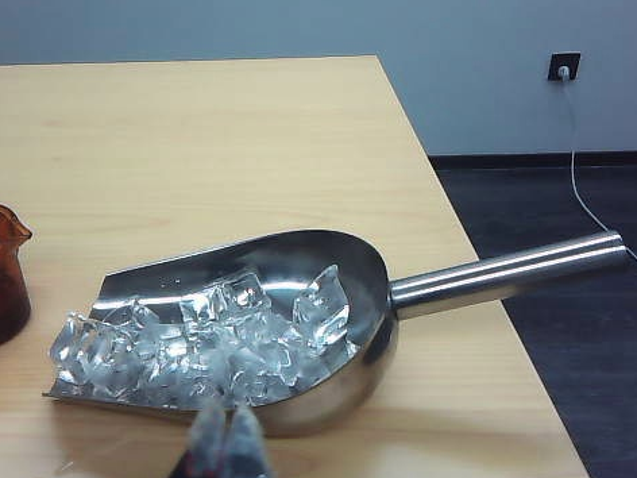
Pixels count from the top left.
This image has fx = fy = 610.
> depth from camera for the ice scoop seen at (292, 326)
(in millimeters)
302 mm
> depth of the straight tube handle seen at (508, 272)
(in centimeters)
27.2 cm
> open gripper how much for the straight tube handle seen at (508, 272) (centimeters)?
1.7 cm
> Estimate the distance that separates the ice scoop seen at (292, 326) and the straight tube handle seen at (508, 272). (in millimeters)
105 mm
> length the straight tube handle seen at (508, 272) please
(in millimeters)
101 mm
